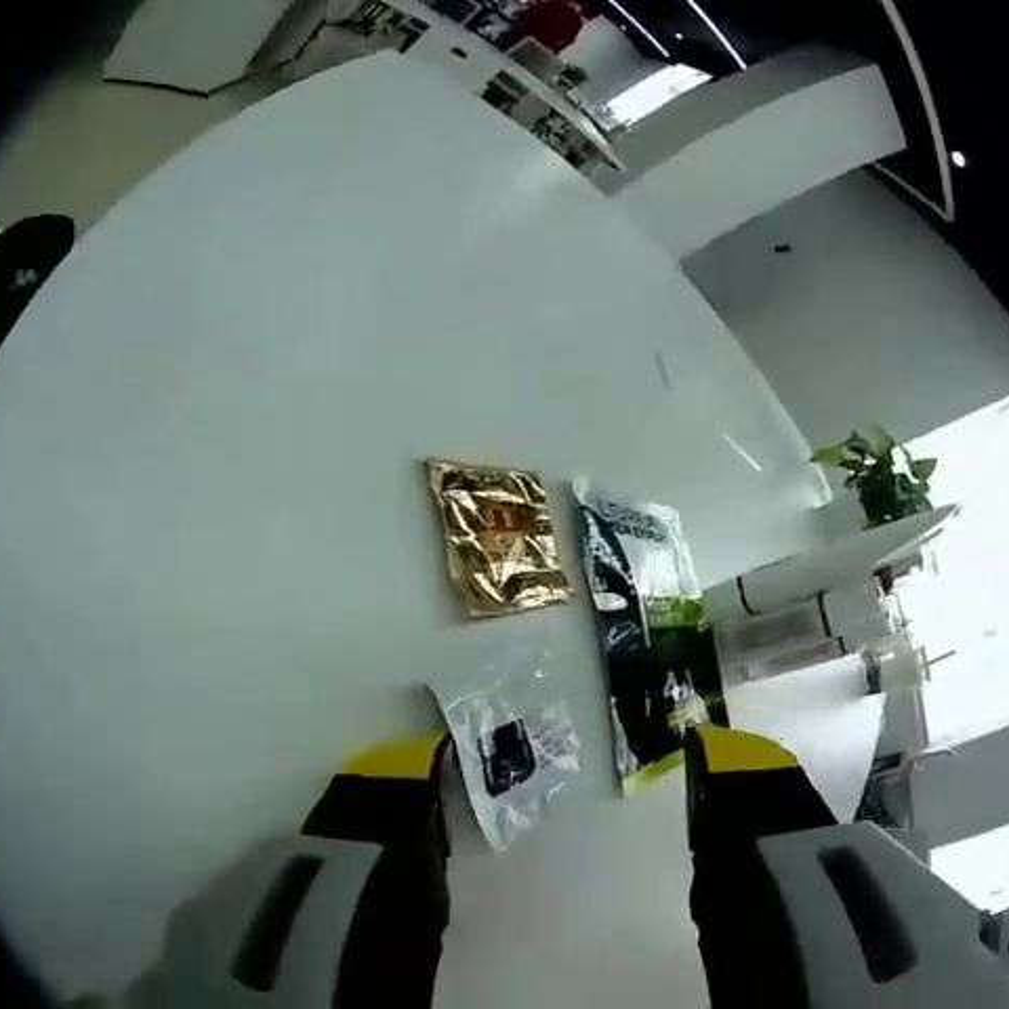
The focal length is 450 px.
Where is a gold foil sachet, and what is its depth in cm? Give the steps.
Location: (497, 537)
Edge pixels: (485, 467), (516, 613)
Apparent size = √((516 - 485)² + (613 - 467)²) = 149 px
Physical size ≈ 6.0 cm
Distance = focal length · physical size / apparent size = 450 · 6.0 / 149 = 18.1 cm
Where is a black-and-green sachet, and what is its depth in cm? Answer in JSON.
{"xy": [652, 644], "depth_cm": 21.5}
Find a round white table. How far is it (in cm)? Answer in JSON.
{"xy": [188, 484], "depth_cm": 8.7}
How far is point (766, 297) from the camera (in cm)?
247.9
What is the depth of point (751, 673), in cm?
28.4
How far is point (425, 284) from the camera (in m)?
0.190
